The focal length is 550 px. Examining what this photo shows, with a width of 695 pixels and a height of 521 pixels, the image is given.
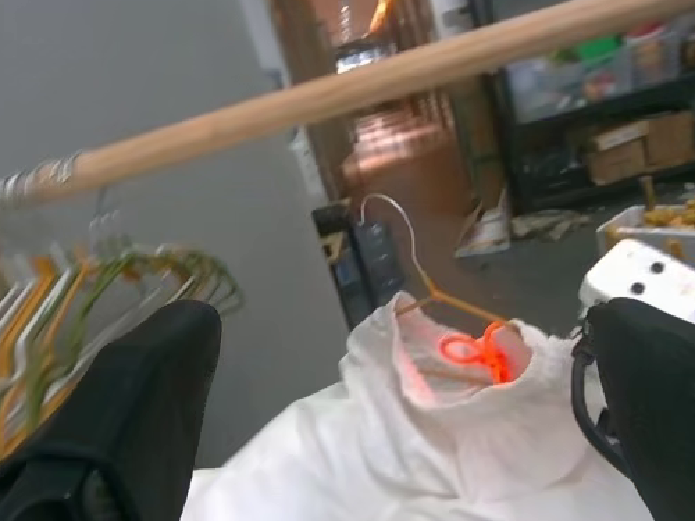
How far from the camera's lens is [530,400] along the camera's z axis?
0.30 meters

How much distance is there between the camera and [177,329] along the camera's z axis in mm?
85

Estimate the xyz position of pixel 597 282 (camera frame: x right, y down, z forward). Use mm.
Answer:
(110, 10, 238)

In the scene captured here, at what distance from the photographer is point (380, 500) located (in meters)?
0.32

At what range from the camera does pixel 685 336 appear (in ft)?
0.25

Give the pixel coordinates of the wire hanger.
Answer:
(437, 293)

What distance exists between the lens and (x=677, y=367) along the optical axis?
0.238ft

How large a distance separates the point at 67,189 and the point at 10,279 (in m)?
0.09

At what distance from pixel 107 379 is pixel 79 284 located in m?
0.39

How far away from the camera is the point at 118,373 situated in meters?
0.07

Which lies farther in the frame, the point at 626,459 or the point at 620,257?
the point at 620,257

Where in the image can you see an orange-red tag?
(481,350)

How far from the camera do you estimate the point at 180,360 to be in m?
0.08

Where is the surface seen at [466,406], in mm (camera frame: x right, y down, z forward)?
(68, 84, 308)

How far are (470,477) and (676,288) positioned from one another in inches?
6.13

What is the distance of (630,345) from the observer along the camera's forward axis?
87mm

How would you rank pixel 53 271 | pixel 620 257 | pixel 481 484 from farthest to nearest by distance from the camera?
pixel 53 271 → pixel 481 484 → pixel 620 257

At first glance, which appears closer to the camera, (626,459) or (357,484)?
(626,459)

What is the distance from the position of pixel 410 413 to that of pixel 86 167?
0.925 ft
